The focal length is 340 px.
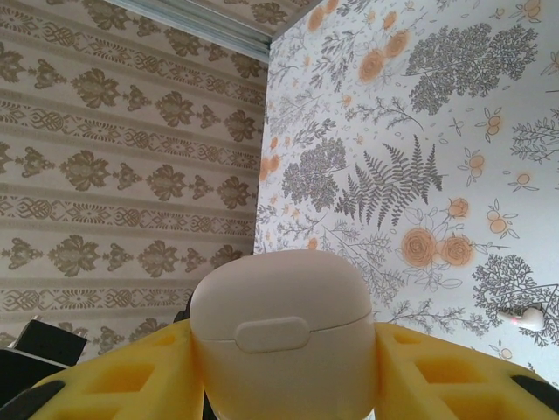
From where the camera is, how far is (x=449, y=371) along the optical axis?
7.2 cm

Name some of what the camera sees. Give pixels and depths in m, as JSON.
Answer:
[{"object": "closed charging case", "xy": [281, 324], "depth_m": 0.076}, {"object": "earbud", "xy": [527, 318], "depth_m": 0.254}]

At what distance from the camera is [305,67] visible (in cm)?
56.5

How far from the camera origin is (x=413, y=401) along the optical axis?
6.1 cm

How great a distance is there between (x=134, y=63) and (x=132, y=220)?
28.2 cm

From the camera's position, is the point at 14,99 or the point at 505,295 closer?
the point at 505,295

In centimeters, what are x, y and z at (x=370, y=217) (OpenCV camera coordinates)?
(10.6, 0.9, 40.7)

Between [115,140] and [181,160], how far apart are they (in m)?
0.118

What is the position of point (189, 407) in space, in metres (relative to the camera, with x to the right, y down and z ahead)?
(-0.021, 0.044, 0.076)

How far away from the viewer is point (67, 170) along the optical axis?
553 millimetres

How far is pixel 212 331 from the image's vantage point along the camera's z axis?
0.079 m

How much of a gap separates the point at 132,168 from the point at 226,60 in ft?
0.980

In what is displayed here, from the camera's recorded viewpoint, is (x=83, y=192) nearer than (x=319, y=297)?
No

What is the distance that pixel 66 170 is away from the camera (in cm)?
55.2

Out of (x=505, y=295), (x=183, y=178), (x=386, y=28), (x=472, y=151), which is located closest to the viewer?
(x=505, y=295)

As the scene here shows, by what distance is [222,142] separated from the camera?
69.9cm

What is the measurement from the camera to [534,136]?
0.886ft

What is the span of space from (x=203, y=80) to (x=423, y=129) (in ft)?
1.567
